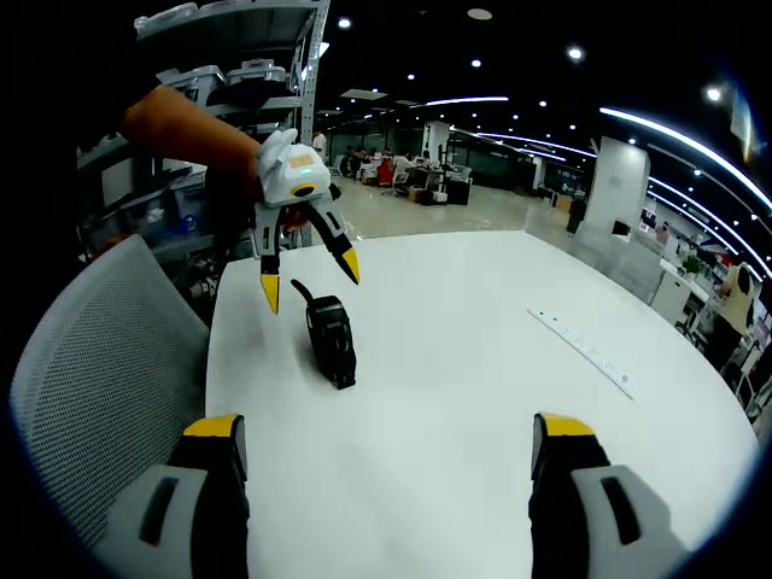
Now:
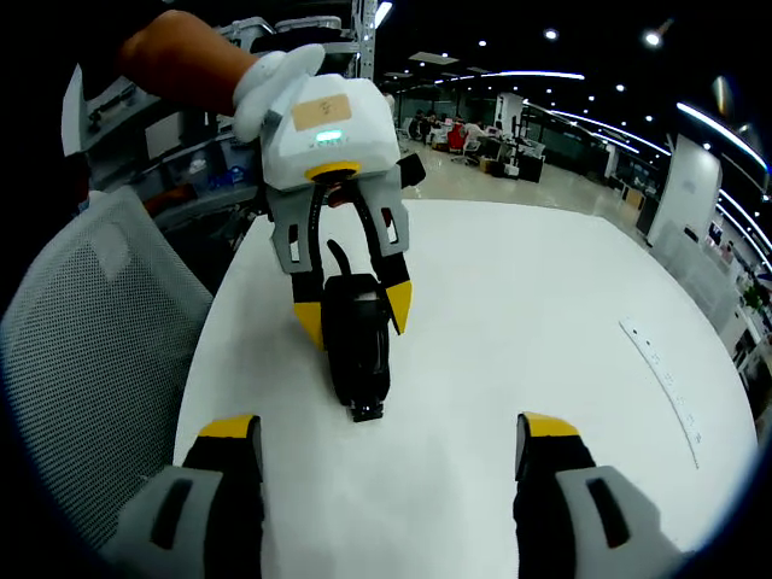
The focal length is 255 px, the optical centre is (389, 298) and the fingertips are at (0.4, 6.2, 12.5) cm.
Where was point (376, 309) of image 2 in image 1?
[341, 314]
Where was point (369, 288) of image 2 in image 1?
[334, 302]
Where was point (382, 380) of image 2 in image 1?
[351, 357]
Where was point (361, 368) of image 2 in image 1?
[338, 347]
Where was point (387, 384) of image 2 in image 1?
[355, 361]
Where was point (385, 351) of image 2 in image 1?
[350, 340]
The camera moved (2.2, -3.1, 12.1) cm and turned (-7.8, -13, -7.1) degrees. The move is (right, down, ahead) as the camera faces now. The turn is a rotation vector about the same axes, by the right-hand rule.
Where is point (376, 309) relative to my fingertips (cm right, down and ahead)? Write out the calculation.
In image 1: (341, 314)
Lens distortion: small
Without the rotation = (341, 314) rotated by (7.8, 13, 7.1) degrees = (400, 277)
Parallax in y = 277 - 309 = -32 px
Pixels from centre = 277 - 298 = -21 px
Depth = (focal length · move down - pixels from centre · move ahead) / parallax = (255 · (-3.1) - (-21) · 12.1) / (-32) = (-790.5 - (-254.1)) / (-32) = -536.4 / (-32) = 16.8 cm
Right of the camera = (x - centre x) · depth / focal length = (376 - 389) · 16.8 / 255 = -0.9 cm
Down from the camera = (y - centre y) · depth / focal length = (309 - 298) · 16.8 / 255 = 0.7 cm
Offset = (right, down, depth) - fingertips = (-0.9, 0.7, 16.8) - (0.4, 6.2, 12.5) = (-1.3, -5.5, 4.3) cm
Between the fingers? no
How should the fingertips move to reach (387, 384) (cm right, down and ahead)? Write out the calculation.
In image 1: (355, 361)
Lens distortion: small
Without the rotation = (355, 361) rotated by (7.8, 13, 7.1) degrees = (408, 324)
Parallax in y = 324 - 384 = -60 px
Pixels from centre = 324 - 298 = 26 px
Depth = (focal length · move down - pixels from centre · move ahead) / parallax = (255 · (-3.1) - 26 · 12.1) / (-60) = (-790.5 - 314.6) / (-60) = -1105.1 / (-60) = 18.4 cm
Right of the camera ≈ -0.1 cm
Down from the camera ≈ 6.4 cm
Offset = (right, down, depth) - fingertips = (-0.1, 6.4, 18.4) - (0.4, 6.2, 12.5) = (-0.5, 0.2, 5.9) cm
Between the fingers? no
